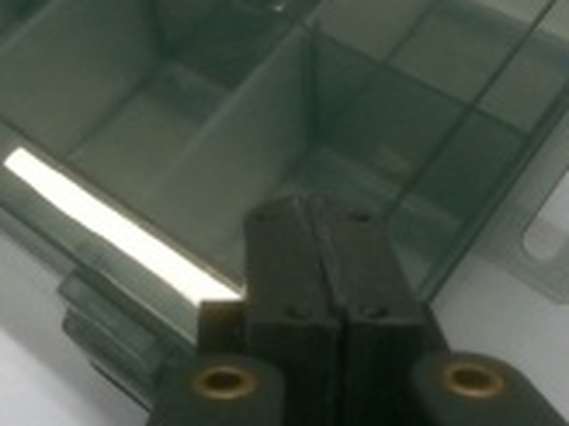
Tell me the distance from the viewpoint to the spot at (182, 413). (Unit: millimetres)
67 millimetres.
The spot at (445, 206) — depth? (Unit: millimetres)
164 millimetres.
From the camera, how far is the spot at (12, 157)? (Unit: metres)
0.137 metres.
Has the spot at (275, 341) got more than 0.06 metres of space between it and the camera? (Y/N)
Y.
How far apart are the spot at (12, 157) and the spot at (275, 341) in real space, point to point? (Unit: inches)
3.2 inches.
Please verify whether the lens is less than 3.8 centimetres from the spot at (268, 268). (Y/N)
N.
